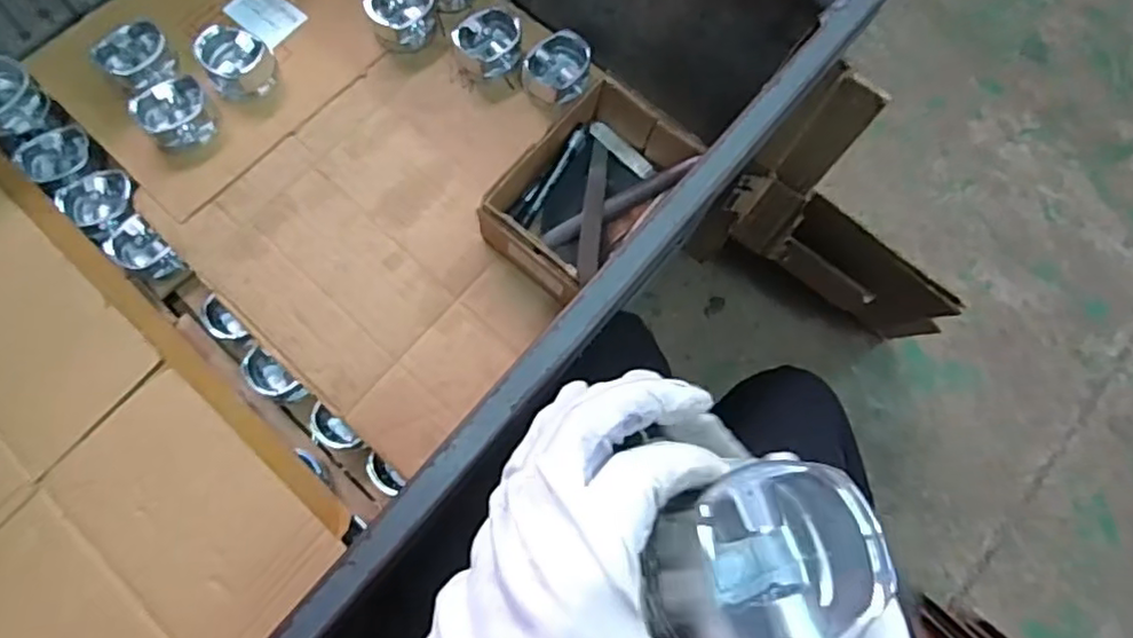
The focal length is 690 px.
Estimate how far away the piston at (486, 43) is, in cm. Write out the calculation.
Endpoints: (487, 7), (487, 80)
Actual size ≈ 8.4 cm
Size in pixels = 80 - 7 = 73 px
Distance = focal length · actual size / size in pixels = 690 · 8.4 / 73 = 79.4 cm
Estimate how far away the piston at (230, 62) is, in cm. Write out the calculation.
Endpoints: (195, 60), (276, 60)
Actual size ≈ 9.1 cm
Size in pixels = 276 - 195 = 81 px
Distance = focal length · actual size / size in pixels = 690 · 9.1 / 81 = 77.5 cm
